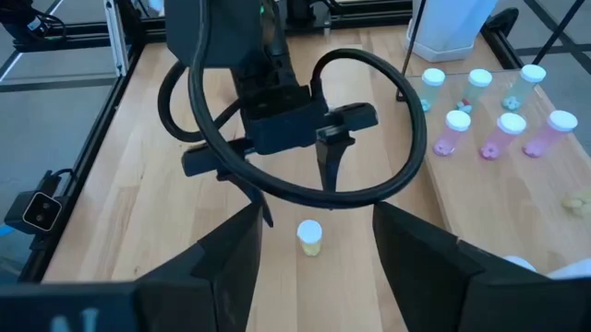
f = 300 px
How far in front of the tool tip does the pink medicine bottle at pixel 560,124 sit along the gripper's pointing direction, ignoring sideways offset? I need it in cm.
23
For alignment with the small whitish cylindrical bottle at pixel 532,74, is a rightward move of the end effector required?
Yes
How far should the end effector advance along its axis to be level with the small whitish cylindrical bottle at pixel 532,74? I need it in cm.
30
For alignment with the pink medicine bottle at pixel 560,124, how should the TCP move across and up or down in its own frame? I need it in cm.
right 29, down 2
